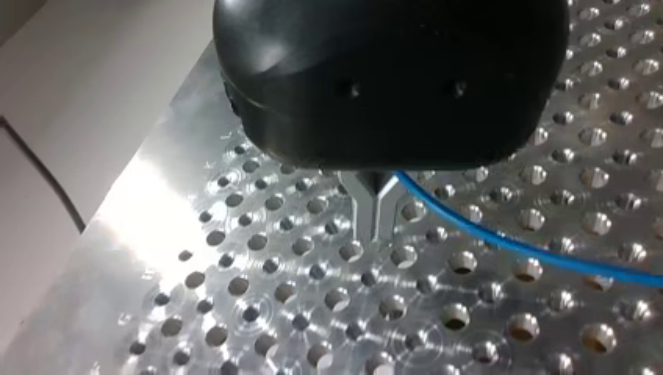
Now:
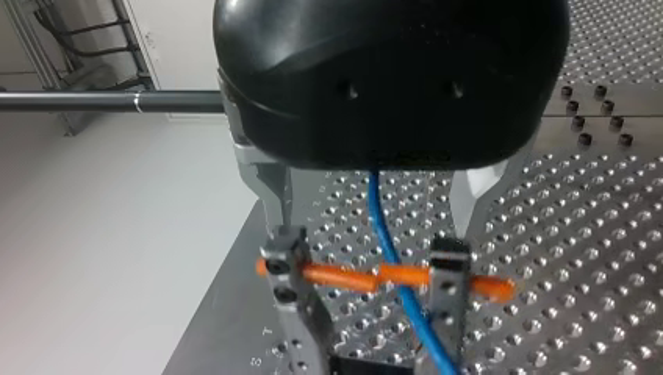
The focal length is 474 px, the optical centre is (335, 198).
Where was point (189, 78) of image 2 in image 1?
out of view
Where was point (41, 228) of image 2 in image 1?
[137, 78]
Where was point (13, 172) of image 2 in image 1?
[103, 33]
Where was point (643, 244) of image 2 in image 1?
out of view
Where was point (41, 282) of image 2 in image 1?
[145, 120]
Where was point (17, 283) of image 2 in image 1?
[126, 123]
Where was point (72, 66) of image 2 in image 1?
out of view
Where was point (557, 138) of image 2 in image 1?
out of view
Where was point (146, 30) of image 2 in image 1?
out of view
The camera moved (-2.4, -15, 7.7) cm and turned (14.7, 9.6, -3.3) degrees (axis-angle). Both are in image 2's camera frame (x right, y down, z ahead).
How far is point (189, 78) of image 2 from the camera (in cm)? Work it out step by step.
In image 1: out of view, so can't triangulate
Depth by eye ≈ 191.4 cm
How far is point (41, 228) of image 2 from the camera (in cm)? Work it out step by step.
In image 1: (137, 78)
Lens distortion: small
Without the rotation = (137, 78) rotated by (-14.7, -9.6, 3.3) degrees = (49, 183)
Parallax in y = 183 − 228 = -45 px
Pixels from centre = 183 − 198 = -15 px
Depth = (focal length × move down − pixels from centre × move ahead) / parallax = (474 × (-15) − (-15) × 7.7) / (-45) = (-7110 − (-115.5)) / (-45) = -6994.5 / (-45) = 155.4 cm
